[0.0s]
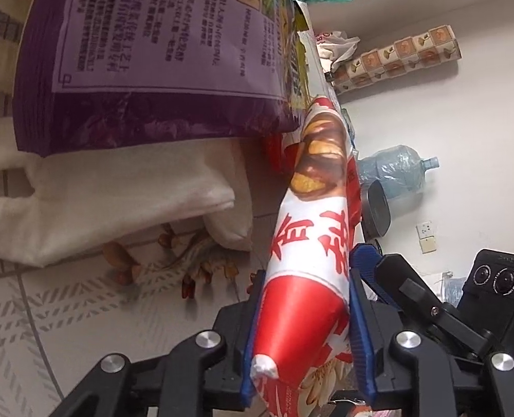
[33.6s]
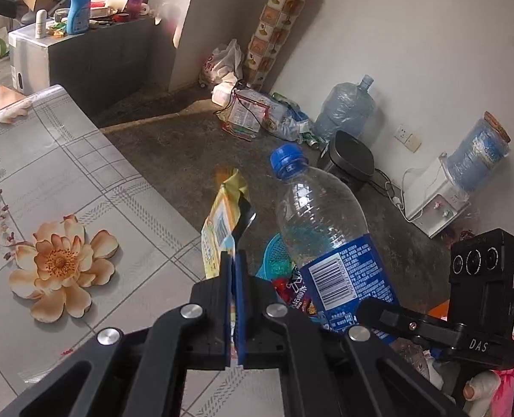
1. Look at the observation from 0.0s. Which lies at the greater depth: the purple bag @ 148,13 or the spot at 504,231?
spot at 504,231
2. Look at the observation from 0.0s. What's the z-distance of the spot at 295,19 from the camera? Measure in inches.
7
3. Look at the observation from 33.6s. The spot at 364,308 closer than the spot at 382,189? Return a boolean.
True
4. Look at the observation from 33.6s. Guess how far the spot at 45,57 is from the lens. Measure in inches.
20
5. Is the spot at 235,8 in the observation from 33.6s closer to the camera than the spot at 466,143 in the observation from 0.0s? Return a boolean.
True
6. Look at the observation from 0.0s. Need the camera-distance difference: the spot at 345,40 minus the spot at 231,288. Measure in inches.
47
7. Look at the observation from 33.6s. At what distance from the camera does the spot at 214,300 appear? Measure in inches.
4
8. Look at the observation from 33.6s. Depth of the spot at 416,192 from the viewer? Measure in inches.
54
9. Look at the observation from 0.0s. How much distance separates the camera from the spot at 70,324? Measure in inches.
4
